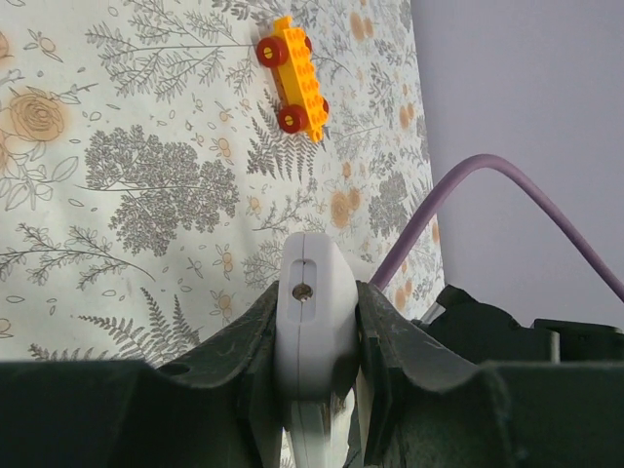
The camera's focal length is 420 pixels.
how far apart the remote control at (314, 303) and pixel (328, 429)
(in inches)

1.4 inches

The remote control at (314, 303) and pixel (210, 363): which of them is farther from the lens?

The remote control at (314, 303)

Is it pixel (317, 246) or pixel (358, 230) that's farther from the camera?

Pixel (358, 230)

Which is at less depth: pixel (248, 261) or pixel (351, 214)?

Pixel (248, 261)

Depth to pixel (553, 293), please. (in inches)

30.1 inches

